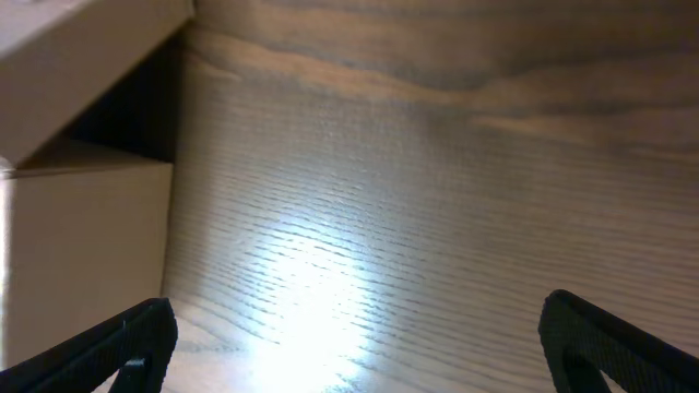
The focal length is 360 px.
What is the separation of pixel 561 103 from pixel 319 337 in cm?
19.5

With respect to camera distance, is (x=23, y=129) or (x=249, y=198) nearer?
(x=23, y=129)

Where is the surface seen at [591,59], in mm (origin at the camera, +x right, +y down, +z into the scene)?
(118, -65, 169)

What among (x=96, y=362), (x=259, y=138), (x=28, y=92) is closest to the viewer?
(x=96, y=362)

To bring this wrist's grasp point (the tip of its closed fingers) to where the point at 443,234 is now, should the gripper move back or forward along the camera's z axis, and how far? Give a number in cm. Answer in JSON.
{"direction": "forward", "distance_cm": 10.5}

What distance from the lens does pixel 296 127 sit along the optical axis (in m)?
0.213

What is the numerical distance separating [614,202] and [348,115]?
14.4cm

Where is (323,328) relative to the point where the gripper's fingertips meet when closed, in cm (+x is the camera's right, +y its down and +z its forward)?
(-1.4, 5.1, 13.4)

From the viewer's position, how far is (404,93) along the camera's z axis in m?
0.194

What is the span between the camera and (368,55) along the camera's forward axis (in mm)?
196

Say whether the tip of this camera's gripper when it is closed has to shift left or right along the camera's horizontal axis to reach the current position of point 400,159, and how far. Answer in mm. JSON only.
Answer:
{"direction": "right", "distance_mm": 31}

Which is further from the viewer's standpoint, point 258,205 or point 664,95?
point 258,205

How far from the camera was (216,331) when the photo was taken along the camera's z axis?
25.1 centimetres

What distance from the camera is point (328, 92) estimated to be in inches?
8.07

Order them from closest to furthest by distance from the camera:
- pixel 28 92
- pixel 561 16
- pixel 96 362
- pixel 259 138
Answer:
1. pixel 96 362
2. pixel 28 92
3. pixel 561 16
4. pixel 259 138

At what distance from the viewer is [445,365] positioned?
0.211 m

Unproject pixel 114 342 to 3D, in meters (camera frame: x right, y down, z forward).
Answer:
(-0.046, 0.029, 0.070)

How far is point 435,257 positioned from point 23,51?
0.213 meters

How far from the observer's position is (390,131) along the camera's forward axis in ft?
0.653

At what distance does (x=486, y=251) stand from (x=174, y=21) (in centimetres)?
22.5

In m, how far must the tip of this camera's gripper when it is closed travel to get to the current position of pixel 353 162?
0.125

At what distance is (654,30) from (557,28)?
0.040 meters

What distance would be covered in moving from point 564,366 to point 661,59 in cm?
16.2

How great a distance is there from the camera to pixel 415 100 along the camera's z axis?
193 millimetres

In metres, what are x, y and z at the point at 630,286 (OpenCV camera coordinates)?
(0.145, 0.047, 0.179)

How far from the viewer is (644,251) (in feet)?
0.574

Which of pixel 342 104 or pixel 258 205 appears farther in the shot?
pixel 258 205
